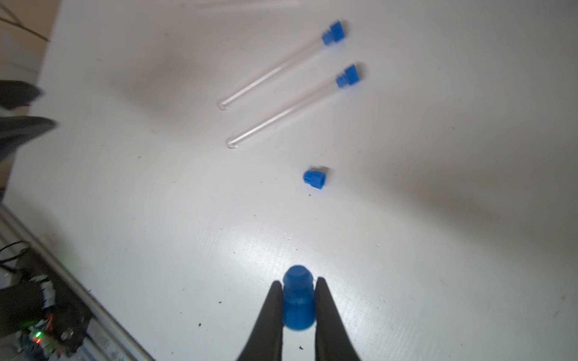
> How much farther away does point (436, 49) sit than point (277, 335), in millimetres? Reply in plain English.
Just about 110 mm.
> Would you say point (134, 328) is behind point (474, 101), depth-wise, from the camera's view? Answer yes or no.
yes
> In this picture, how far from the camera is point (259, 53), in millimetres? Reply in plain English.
About 231 mm.
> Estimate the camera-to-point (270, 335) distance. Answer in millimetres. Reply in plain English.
Roughly 65 mm from the viewpoint.
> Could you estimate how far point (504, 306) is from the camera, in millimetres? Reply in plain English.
It's about 161 mm away.
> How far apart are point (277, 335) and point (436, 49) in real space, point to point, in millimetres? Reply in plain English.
The distance is about 236 mm.
